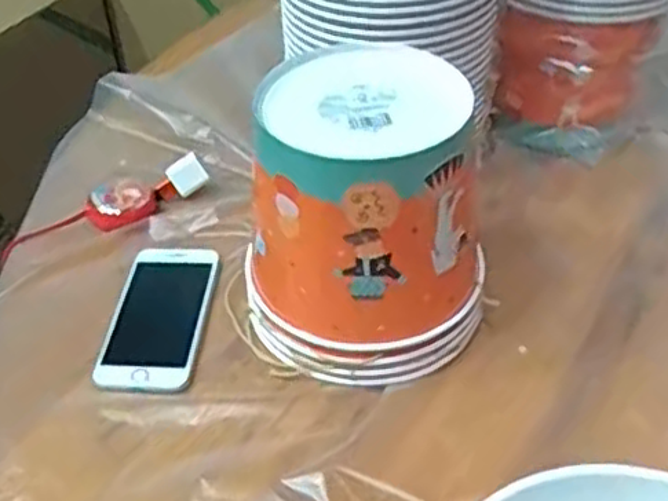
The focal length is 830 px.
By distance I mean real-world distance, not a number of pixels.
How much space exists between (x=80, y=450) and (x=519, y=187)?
0.40m

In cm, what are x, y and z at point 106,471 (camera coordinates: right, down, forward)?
(-13.7, 13.4, 50.1)

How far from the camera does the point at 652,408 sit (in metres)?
0.53

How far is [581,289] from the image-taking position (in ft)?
1.98

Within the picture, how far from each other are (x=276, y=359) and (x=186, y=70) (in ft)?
1.18

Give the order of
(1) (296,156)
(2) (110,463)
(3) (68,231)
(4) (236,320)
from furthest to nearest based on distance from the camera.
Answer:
(3) (68,231) → (4) (236,320) → (2) (110,463) → (1) (296,156)

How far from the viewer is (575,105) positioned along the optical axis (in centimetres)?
70.3

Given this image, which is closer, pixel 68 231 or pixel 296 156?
pixel 296 156

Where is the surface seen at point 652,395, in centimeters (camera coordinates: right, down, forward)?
(20.3, 9.3, 53.8)

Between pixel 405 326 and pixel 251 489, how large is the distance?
0.14 m

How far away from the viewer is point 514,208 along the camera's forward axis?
670mm

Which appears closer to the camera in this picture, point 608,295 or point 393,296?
point 393,296

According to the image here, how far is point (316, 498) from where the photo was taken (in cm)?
47.6

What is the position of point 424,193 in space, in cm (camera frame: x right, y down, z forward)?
(5.1, -3.2, 46.9)

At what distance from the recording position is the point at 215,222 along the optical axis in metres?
0.68

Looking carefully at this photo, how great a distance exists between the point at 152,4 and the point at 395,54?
3.952ft

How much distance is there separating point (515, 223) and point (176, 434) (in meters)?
0.31

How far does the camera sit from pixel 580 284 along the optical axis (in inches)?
23.96

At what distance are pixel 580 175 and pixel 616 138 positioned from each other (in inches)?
2.38

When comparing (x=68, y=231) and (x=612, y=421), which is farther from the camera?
(x=68, y=231)

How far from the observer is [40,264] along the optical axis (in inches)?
25.05

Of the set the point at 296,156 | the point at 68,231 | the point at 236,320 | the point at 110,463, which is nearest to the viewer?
the point at 296,156

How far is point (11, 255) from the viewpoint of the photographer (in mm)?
646
